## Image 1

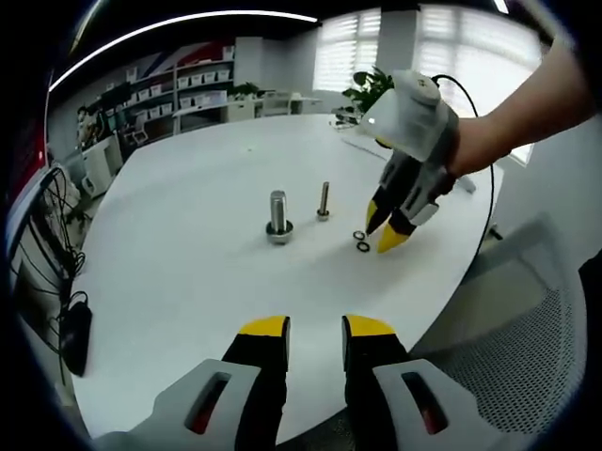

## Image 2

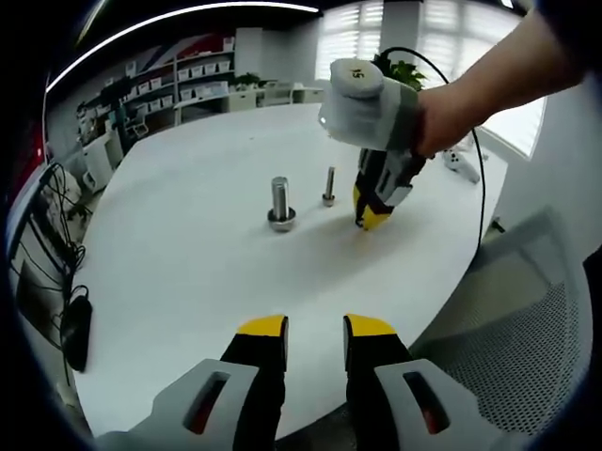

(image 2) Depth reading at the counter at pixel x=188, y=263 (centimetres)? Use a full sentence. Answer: The estimated depth of the counter at pixel x=188, y=263 from the camera is 20.6cm.
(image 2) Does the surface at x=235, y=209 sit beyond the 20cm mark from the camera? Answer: Yes
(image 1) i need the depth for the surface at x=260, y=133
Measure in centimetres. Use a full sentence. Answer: Relative to the camera, the surface at x=260, y=133 sits at a depth of 71.6cm.
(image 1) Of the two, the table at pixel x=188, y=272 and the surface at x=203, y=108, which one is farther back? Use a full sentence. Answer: Of the table at pixel x=188, y=272 and the surface at x=203, y=108, the one sitting further away is the surface at x=203, y=108.
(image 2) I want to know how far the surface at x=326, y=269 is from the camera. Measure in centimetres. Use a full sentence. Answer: The estimated depth of the surface at x=326, y=269 from the camera is 21.9cm.
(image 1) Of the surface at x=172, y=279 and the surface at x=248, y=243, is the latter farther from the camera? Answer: Yes
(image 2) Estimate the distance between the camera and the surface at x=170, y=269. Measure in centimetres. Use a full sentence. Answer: From where the picture was taken, the surface at x=170, y=269 is about 19.6cm away.
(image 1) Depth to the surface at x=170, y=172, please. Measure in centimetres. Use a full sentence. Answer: Relative to the camera, the surface at x=170, y=172 sits at a depth of 42.3cm.
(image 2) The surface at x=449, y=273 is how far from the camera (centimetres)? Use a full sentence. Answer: Seen from the camera, the surface at x=449, y=273 lies at a depth of 21.8cm.
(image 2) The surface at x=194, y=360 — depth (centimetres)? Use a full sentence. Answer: The camera is separated from the surface at x=194, y=360 by 12.9cm.
